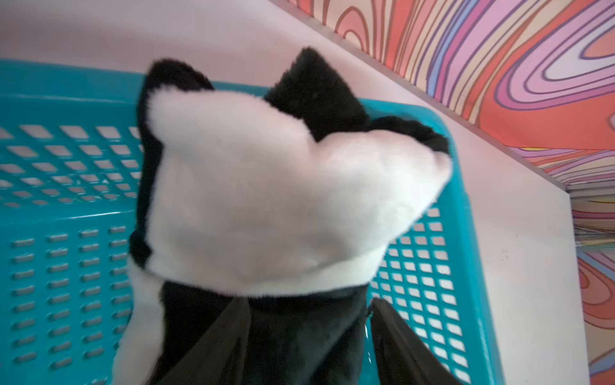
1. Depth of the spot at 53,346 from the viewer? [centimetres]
around 13.5 centimetres
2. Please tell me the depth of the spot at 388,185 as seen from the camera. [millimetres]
around 88 millimetres
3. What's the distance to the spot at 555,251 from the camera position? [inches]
around 17.8 inches
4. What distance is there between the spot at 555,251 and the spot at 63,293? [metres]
around 0.753 metres
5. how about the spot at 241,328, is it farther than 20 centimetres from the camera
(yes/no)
no
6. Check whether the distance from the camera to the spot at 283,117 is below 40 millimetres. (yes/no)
no
